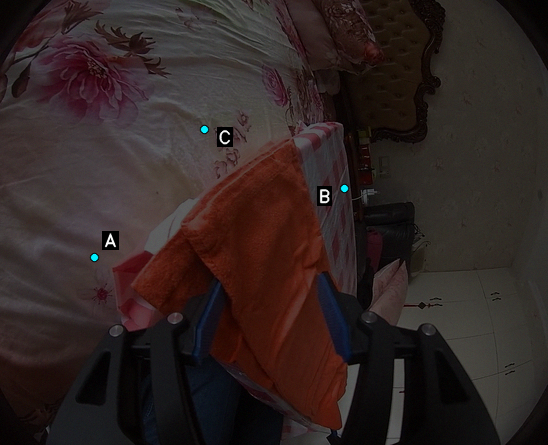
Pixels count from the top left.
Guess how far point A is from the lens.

14.5 cm.

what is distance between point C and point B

38.8 cm.

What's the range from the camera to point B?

53.4 cm.

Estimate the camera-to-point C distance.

27.8 cm.

